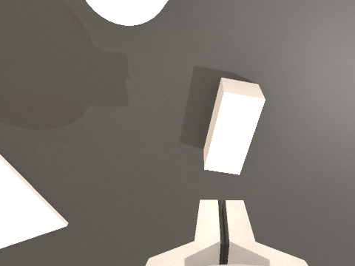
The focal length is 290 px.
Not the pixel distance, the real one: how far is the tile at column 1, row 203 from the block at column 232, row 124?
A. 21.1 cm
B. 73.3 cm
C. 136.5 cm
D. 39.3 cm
A. 21.1 cm
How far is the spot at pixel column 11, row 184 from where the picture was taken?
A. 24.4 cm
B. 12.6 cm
A. 24.4 cm
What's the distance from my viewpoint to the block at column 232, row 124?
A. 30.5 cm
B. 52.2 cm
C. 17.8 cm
C. 17.8 cm
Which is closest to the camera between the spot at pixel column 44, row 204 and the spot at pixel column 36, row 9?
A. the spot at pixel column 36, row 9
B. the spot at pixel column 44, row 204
A. the spot at pixel column 36, row 9
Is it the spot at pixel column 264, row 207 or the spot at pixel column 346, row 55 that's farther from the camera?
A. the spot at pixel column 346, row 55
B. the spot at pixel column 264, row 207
B. the spot at pixel column 264, row 207
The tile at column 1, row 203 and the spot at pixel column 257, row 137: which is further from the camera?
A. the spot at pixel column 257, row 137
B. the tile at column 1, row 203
B. the tile at column 1, row 203
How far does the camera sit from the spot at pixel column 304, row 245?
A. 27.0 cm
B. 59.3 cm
A. 27.0 cm
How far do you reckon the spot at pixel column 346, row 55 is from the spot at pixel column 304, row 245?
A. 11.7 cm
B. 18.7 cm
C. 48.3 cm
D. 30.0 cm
B. 18.7 cm
